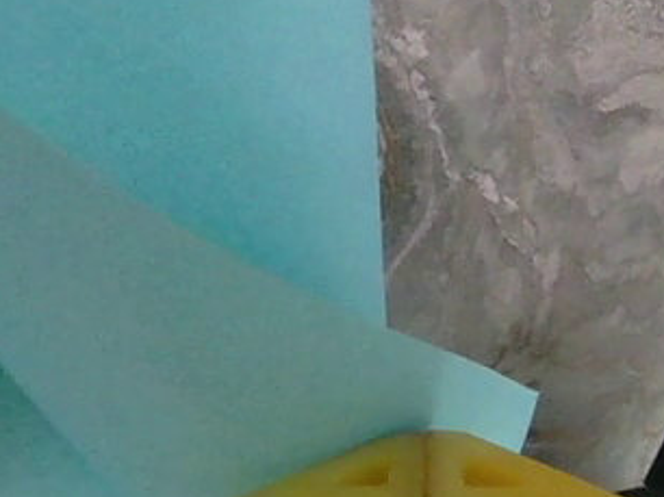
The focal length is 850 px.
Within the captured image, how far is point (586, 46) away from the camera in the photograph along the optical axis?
150 mm

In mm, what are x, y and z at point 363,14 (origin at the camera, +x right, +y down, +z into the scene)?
(4, -31, 111)

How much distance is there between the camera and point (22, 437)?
0.09 m

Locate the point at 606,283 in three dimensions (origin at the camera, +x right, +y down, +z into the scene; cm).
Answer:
(6.1, 0.8, 18.5)

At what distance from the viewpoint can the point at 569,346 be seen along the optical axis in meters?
0.18

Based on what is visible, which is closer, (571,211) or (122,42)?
(122,42)

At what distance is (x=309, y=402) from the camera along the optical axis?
0.08 metres

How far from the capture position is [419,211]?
134 mm

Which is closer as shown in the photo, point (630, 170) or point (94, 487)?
point (94, 487)

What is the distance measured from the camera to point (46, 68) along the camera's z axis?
0.273ft

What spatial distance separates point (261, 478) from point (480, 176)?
71 mm

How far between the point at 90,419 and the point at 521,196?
8.8cm

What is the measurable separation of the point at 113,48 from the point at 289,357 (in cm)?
3.6

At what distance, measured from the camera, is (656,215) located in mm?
191

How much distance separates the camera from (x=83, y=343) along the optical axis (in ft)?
0.28

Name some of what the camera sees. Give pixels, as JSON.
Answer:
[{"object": "paper", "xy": [85, 166]}]

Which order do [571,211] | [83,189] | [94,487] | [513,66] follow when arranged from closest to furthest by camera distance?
[83,189] < [94,487] < [513,66] < [571,211]

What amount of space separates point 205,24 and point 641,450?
18.6cm
